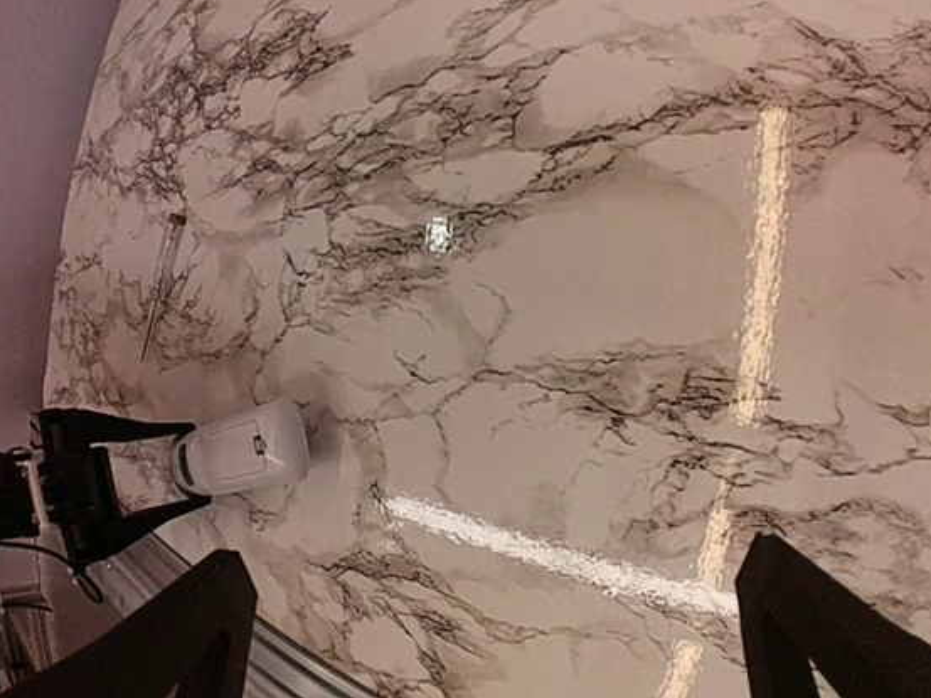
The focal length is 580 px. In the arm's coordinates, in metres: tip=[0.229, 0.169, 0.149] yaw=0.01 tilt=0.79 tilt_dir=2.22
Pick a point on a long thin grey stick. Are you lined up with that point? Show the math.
Long thin grey stick: at (165, 288)
Going straight down, the gripper lands at: (679, 464)
Offset right in the picture ~ -0.400 m
Offset up in the picture ~ 0.104 m
Picture right, in the arm's axes = (cos(yaw), sin(yaw)) = (cos(0.01), sin(0.01)) = (1.000, 0.010)
Picture up, in the arm's axes = (-sin(yaw), cos(yaw)) = (-0.010, 1.000)
Move = offset right * picture right + offset up * picture up = -0.400 * (1.000, 0.010) + 0.104 * (-0.010, 1.000) = (-0.401, 0.100) m
Target = tip + move = (0.229, 0.169) + (-0.401, 0.100) = (-0.172, 0.269) m
Distance to move = sqrt((-0.401)**2 + 0.100**2) = 0.413 m
Lined up (within 0.02 m)? 0.413 >= 0.02, so no
